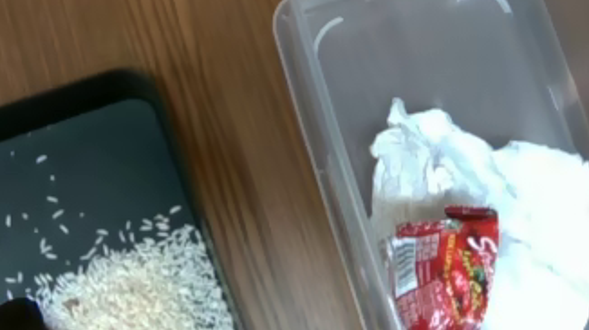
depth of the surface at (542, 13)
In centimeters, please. 40.4 centimeters
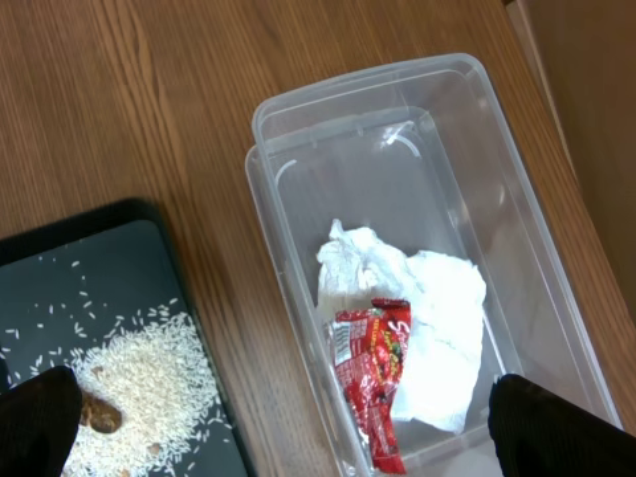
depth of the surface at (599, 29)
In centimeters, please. 43.3 centimeters
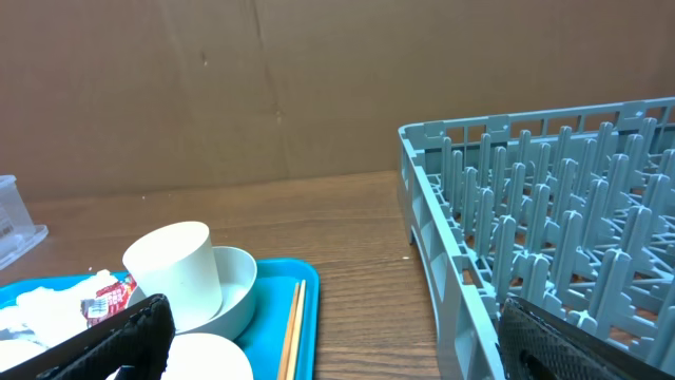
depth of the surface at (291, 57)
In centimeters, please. 54.5 centimeters
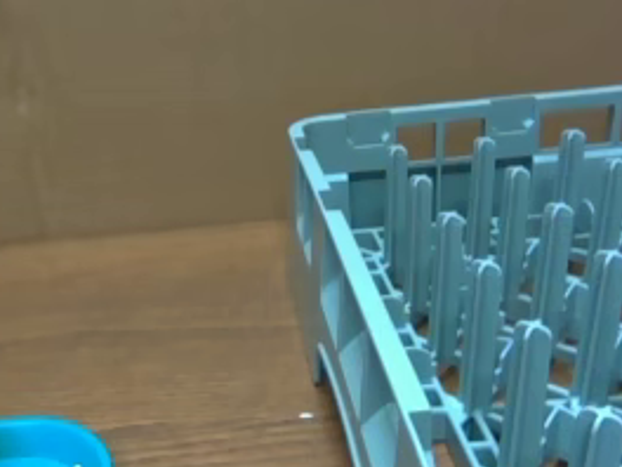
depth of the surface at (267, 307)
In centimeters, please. 49.8 centimeters
